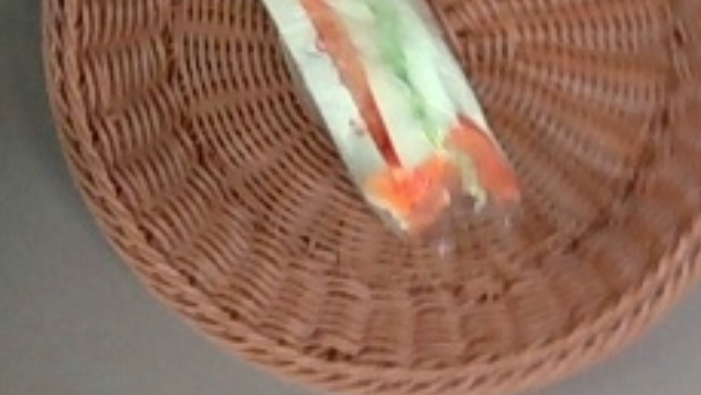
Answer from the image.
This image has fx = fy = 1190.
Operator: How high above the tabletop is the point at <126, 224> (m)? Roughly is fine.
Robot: 0.06
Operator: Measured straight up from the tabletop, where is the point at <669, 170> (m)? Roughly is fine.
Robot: 0.03
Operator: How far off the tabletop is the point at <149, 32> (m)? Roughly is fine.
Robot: 0.02
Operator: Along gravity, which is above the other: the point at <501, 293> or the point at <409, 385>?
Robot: point at <409, 385>
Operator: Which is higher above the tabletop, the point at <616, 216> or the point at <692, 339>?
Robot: point at <616, 216>
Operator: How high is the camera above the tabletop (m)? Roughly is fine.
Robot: 0.52
